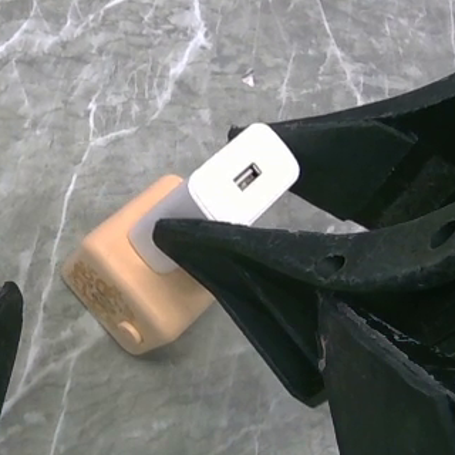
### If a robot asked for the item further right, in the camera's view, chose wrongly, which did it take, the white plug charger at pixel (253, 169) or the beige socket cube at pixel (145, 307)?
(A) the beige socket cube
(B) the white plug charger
A

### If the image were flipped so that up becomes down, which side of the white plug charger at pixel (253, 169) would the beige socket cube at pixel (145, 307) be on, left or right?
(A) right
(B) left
B

